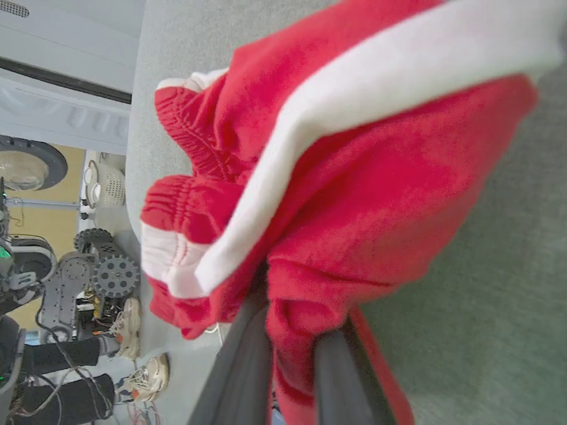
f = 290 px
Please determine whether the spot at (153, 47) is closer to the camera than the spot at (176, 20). No.
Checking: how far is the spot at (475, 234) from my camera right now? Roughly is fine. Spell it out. Ten centimetres.
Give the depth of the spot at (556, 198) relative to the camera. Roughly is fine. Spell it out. Eight centimetres.
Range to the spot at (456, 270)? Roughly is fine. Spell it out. Ten centimetres.
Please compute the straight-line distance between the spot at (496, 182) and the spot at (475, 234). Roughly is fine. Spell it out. Two centimetres.
